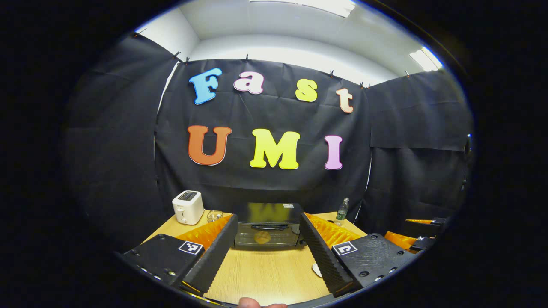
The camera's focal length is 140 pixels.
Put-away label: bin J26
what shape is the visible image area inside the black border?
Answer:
Roughly round, like a fisheye circle
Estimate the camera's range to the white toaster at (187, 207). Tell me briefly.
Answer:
Approximately 52.2 centimetres.
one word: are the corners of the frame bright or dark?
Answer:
Dark
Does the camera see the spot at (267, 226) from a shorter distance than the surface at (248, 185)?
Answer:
Yep
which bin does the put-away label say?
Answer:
The label says bin J26.
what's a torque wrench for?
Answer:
It tightens bolts or nuts to a set torque.
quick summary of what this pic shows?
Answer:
A fisheye view from a gripper over a light wooden table with a white appliance, a dark boxy object and a small bottle, in front of a black curtain with colorful letters spelling "Fast UMI".
